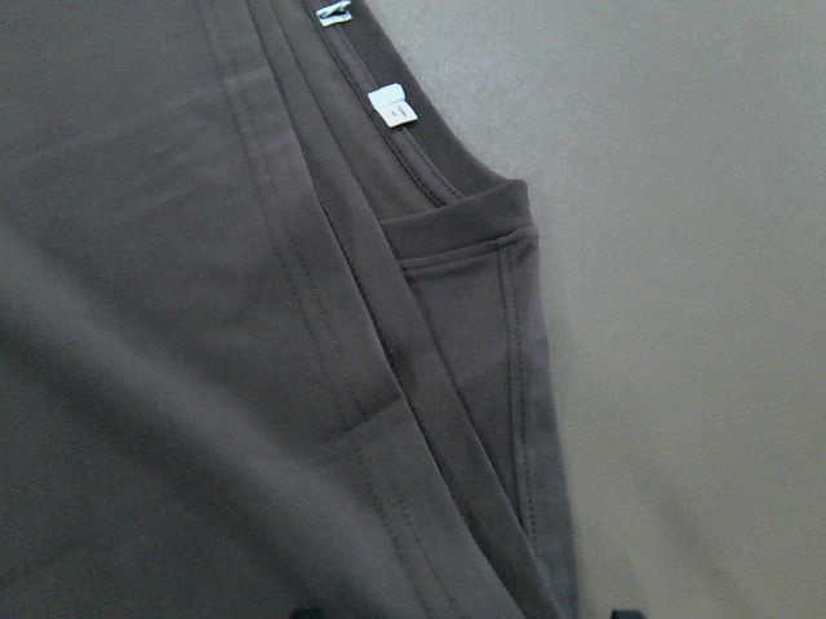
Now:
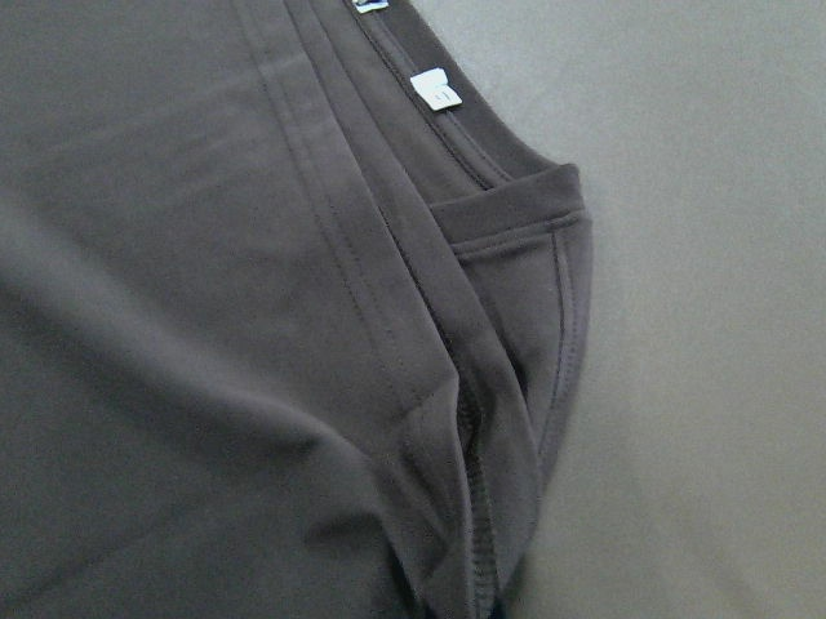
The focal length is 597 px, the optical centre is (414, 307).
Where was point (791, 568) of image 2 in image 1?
[766, 555]
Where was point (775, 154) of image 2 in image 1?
[757, 150]
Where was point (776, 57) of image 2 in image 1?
[760, 52]
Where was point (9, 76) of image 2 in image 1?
out of view
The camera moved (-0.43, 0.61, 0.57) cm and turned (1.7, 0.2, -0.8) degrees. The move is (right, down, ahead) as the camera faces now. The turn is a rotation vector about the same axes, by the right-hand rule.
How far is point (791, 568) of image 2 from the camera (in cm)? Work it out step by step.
Same point in image 1: (766, 555)
Lens distortion: small
Without the rotation = (766, 555) rotated by (-1.7, -0.2, 0.8) degrees = (764, 580)
Shift in x = 764 − 791 = -27 px
Pixels from centre = 764 − 414 = 350 px
Depth = (focal length × move right − pixels from centre × move ahead) / shift = (597 × (-0.43) − 350 × 0.57) / (-27) = (-256.71 − 199.5) / (-27) = -456.21 / (-27) = 16.9 cm
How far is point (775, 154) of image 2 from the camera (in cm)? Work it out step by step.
Same point in image 1: (757, 150)
Lens distortion: small
Without the rotation = (757, 150) rotated by (-1.7, -0.2, 0.8) degrees = (754, 174)
Shift in x = 754 − 775 = -21 px
Pixels from centre = 754 − 414 = 340 px
Depth = (focal length × move right − pixels from centre × move ahead) / shift = (597 × (-0.43) − 340 × 0.57) / (-21) = (-256.71 − 193.8) / (-21) = -450.51 / (-21) = 21.5 cm
